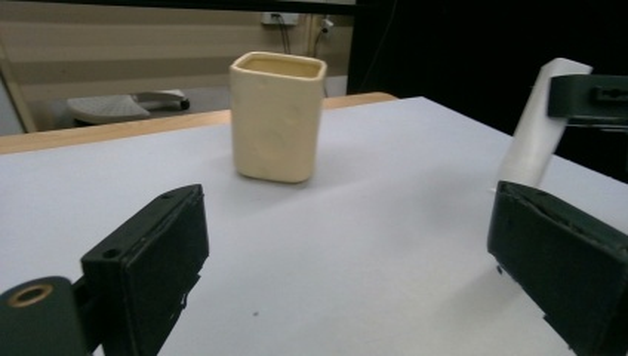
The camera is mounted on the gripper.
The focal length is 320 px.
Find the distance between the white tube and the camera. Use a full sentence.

The white tube sits 7.5 inches from the camera.

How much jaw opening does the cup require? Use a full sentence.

In reality, the cup is 3.1 inches wide.

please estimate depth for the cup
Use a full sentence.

The camera is separated from the cup by 10.4 inches.

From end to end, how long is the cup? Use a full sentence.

The longest measurement of the cup is around 5.1 inches.

